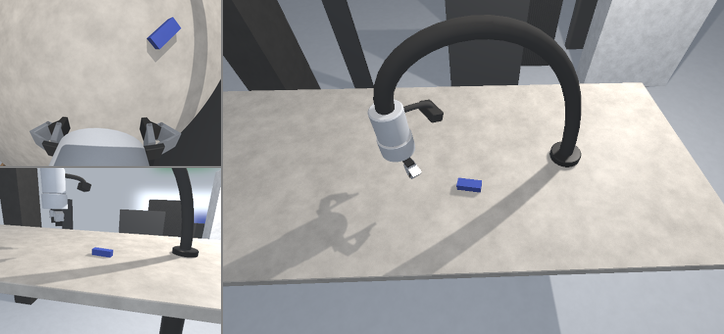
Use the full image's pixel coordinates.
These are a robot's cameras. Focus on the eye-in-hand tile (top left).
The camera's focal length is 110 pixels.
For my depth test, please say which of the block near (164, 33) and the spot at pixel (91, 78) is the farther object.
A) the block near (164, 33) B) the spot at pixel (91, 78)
B
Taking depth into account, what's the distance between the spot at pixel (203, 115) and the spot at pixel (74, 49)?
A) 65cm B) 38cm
A
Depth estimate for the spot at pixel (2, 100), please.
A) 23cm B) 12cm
A
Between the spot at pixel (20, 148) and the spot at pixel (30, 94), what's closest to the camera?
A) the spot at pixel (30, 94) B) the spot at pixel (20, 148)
A
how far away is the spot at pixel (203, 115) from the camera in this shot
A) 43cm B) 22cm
A
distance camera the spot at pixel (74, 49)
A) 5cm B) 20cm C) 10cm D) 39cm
B
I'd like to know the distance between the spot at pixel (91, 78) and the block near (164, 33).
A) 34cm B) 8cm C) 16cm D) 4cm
C
